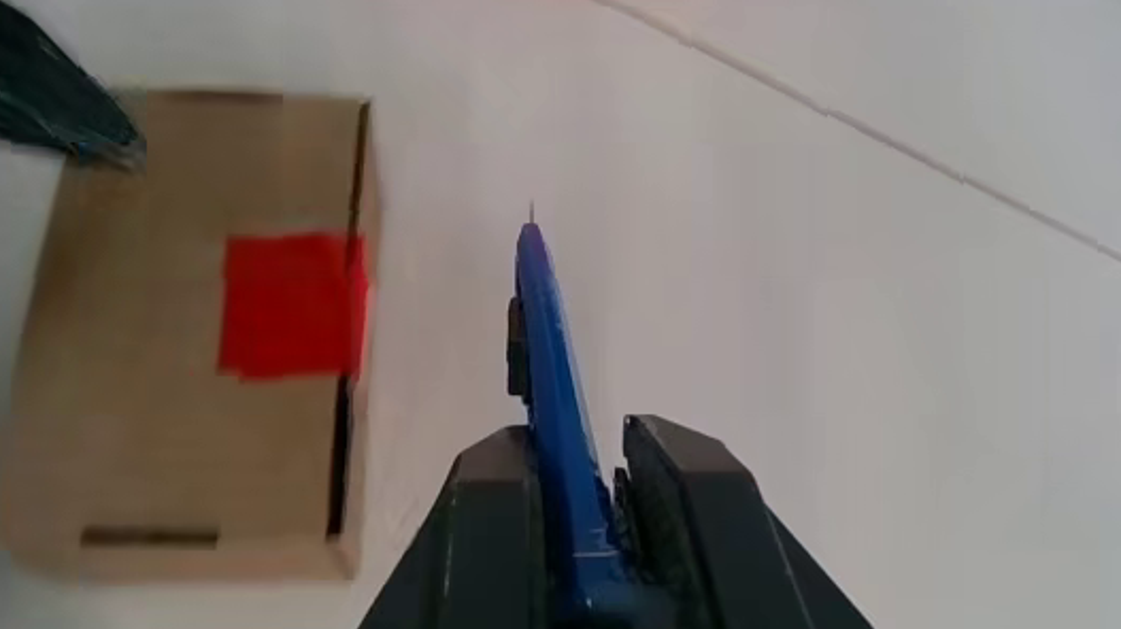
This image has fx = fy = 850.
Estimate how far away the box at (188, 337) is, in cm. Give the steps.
Real span ≈ 9.4 cm
Edge pixels: (25, 328), (365, 348)
Span in the image = √((365 − 25)² + (348 − 328)²) = 341 px
Distance = focal length × real span ÷ span in the image = 850 × 9.4 ÷ 341 = 23.4 cm
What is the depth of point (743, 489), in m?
0.074
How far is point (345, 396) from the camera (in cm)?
24.1
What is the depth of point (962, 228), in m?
0.353
